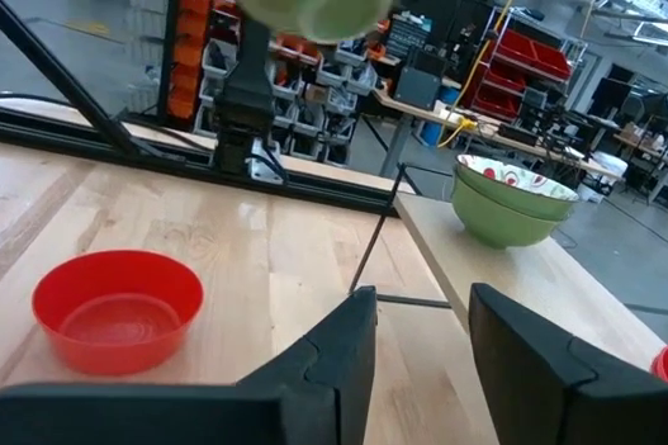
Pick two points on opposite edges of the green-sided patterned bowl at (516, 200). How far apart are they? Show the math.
Actual span ≈ 10.1 cm
Opposite edges: (458, 162), (568, 210)
Apparent span = √((568 - 458)² + (210 - 162)²) = 120 px
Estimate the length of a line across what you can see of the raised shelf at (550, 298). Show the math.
Actual span ≈ 21.8 cm
Opposite edges: (422, 255), (655, 333)
Apparent span = √((655 - 422)² + (333 - 255)²) = 246 px
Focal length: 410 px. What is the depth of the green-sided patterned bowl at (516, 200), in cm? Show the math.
Depth = focal length · actual span / apparent span = 410 · 10.1 / 120 = 34.5 cm
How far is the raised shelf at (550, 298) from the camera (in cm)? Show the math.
Depth = focal length · actual span / apparent span = 410 · 21.8 / 246 = 36.3 cm
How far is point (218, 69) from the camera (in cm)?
199.8
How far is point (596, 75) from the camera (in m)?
4.73
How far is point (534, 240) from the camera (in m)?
0.36
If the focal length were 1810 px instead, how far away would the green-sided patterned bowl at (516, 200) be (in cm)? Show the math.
Depth = focal length · actual span / apparent span = 1810 · 10.1 / 120 = 152.3 cm
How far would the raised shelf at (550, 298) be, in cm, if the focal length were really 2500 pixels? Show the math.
Depth = focal length · actual span / apparent span = 2500 · 21.8 / 246 = 221.5 cm
